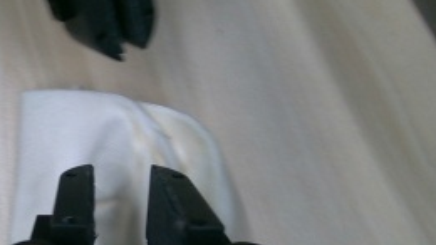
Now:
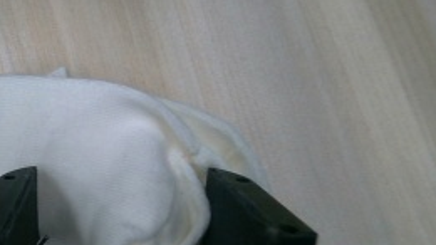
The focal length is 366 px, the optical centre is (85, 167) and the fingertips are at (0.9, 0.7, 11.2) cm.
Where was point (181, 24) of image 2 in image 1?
[177, 56]
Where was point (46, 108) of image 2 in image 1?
[60, 113]
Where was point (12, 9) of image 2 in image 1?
[50, 44]
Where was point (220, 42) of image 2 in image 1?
[206, 69]
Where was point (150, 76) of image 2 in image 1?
[153, 93]
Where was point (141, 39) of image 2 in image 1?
[148, 67]
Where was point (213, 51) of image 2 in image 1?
[201, 75]
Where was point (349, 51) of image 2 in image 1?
[304, 75]
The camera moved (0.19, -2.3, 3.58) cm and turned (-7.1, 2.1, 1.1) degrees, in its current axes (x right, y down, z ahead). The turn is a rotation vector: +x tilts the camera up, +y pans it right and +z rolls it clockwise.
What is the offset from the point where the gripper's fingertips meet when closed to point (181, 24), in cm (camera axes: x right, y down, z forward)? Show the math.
In image 1: (177, 56)
Lens distortion: small
Without the rotation = (177, 56) rotated by (7.1, -2.1, -1.1) degrees = (164, 4)
Parallax in y = 4 − 24 = -20 px
Pixels from centre = 4 − 167 = -163 px
Depth = (focal length × move down − pixels from centre × move ahead) ÷ parallax = (366 × (-2.3) − (-163) × 3.58) ÷ (-20) = (-841.8 − (-583.54)) ÷ (-20) = -258.26 ÷ (-20) = 12.9 cm
Right of the camera = (x − centre x) × depth ÷ focal length = (181 − 85) × 12.9 ÷ 366 = 3.4 cm
Down from the camera = (y − centre y) × depth ÷ focal length = (24 − 167) × 12.9 ÷ 366 = -5.0 cm
Offset = (right, down, depth) − fingertips = (3.4, -5.0, 12.9) − (0.9, 0.7, 11.2) = (2.5, -5.7, 1.7) cm
Between the fingers? no
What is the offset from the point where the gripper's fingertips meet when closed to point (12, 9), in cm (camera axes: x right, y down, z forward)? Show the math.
In image 1: (50, 44)
Lens distortion: small
Without the rotation = (50, 44) rotated by (7.1, -2.1, -1.1) degrees = (31, -9)
Parallax in x = 31 − 12 = 19 px
Pixels from centre = 31 − 85 = -54 px
Depth = (focal length × move right − pixels from centre × move ahead) ÷ parallax = (366 × 0.19 − (-54) × 3.58) ÷ 19 = (69.54 − (-193.32)) ÷ 19 = 262.86 ÷ 19 = 13.8 cm
Right of the camera = (x − centre x) × depth ÷ focal length = (12 − 85) × 13.8 ÷ 366 = -2.8 cm
Down from the camera = (y − centre y) × depth ÷ focal length = (9 − 167) × 13.8 ÷ 366 = -6.0 cm
Offset = (right, down, depth) − fingertips = (-2.8, -6.0, 13.8) − (0.9, 0.7, 11.2) = (-3.7, -6.7, 2.6) cm
Between the fingers? no
